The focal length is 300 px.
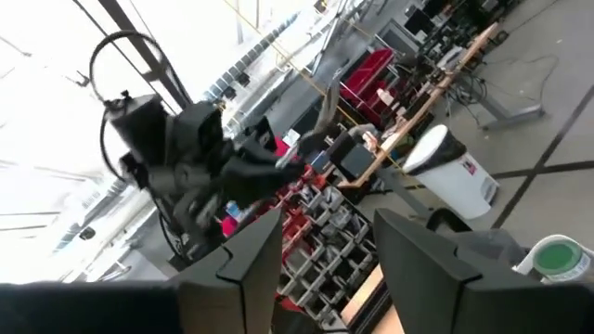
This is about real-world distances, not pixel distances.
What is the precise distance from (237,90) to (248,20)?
0.92 m

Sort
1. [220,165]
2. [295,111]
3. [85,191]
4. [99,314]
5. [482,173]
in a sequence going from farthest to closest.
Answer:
[295,111] > [85,191] > [482,173] > [220,165] > [99,314]

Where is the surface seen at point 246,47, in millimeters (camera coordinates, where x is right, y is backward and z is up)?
(-695, -4012, 1629)

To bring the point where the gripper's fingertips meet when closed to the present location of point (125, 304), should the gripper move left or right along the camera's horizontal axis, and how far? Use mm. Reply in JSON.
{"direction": "left", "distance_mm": 31}

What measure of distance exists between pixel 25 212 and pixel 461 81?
4571mm

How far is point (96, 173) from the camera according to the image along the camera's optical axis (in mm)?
3589

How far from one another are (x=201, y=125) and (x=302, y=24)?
4.52 meters

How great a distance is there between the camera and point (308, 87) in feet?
14.66

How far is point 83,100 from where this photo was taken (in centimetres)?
274.5

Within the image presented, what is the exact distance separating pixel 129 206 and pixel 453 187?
3696 mm

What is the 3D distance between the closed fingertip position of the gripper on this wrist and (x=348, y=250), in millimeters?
2259

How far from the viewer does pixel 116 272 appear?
4044mm

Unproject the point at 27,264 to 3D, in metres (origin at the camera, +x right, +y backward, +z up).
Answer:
(-3.246, -3.561, -1.146)

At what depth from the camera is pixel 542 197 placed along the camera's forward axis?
5.831ft

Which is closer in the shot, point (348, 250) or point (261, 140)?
point (261, 140)

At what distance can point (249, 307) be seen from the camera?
0.06 metres

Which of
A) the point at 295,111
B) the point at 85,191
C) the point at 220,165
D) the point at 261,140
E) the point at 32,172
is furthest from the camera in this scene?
the point at 295,111

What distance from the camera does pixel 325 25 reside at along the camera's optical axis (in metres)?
4.39

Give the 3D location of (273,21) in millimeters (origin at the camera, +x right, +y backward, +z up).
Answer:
(-349, -4182, 2063)

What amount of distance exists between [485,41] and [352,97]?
232.4cm

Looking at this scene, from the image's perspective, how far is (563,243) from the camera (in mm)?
305

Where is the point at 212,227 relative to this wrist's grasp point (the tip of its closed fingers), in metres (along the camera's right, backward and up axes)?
(-0.100, -0.203, -0.042)

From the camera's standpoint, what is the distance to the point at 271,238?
3.20 inches

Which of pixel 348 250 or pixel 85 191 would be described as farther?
pixel 85 191

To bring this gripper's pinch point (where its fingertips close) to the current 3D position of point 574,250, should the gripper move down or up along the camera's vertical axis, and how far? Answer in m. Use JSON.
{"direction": "down", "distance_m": 0.061}

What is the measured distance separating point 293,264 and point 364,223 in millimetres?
629
